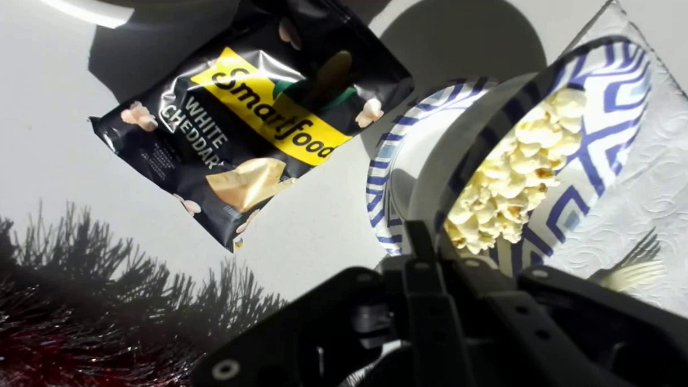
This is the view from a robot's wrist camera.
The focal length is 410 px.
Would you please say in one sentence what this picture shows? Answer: A gripper is at a tilted patterned bowl of popcorn, with a black Smartfood bag lying nearby on a pale surface.
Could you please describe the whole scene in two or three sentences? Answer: On a brightly lit pale surface, a black and yellow snack bag lies near a blue and white patterned bowl that holds popcorn and is tilted above another round patterned dish. A fork rests on a white embossed sheet at the right, and dark and red tinsel fills the lower left. Black gripper parts reach in from the bottom edge.
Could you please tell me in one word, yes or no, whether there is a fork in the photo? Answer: Yes
Give me the direct distance from the paper bowl near (601, 129) to the spot at (290, 32). Answer: approximately 168mm
Which is nearer to us in this shot, the black snack bag near (258, 118) or the spot at (5, 268)? Answer: the black snack bag near (258, 118)
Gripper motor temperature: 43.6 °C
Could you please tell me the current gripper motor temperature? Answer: The gripper motor temperature is 43.6 °C.
